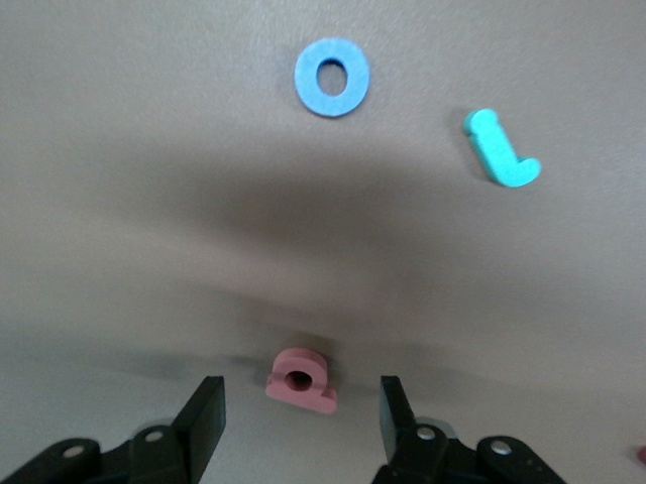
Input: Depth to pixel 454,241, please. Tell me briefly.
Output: Seen from the camera, pixel 454,241 lies at a depth of 15.6cm.
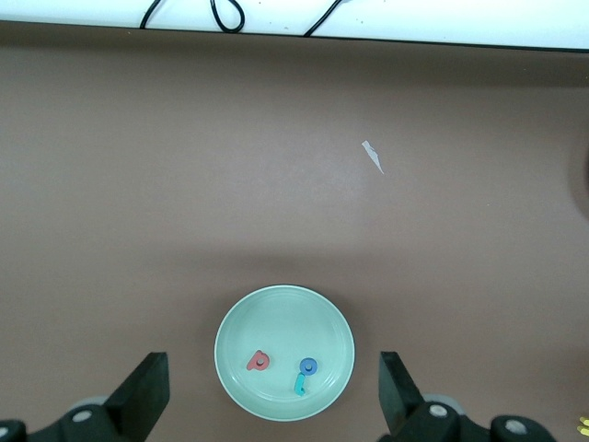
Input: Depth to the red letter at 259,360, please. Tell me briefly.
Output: Seen from the camera, the red letter at 259,360 lies at a depth of 52.2cm.
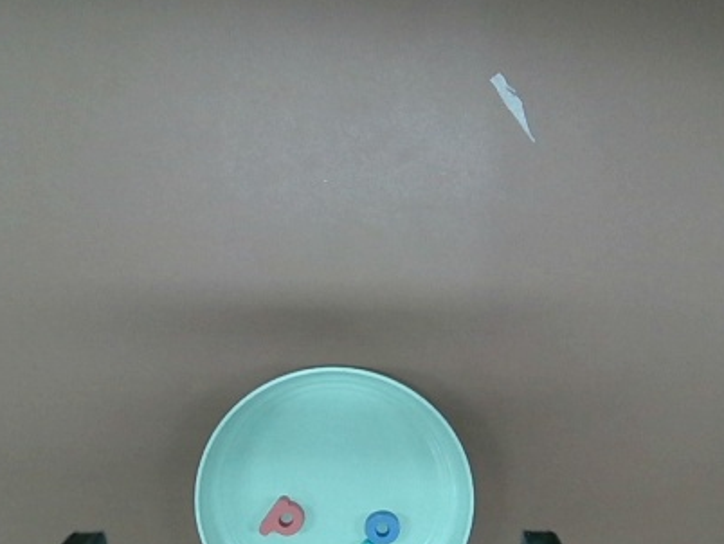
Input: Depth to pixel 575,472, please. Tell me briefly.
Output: Seen from the camera, pixel 575,472 lies at a depth of 51.6cm.
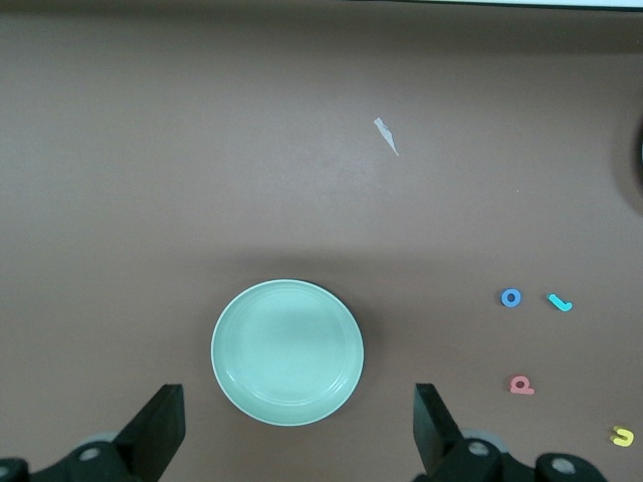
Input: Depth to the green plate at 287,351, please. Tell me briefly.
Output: Seen from the camera, the green plate at 287,351 lies at a depth of 52.3cm.
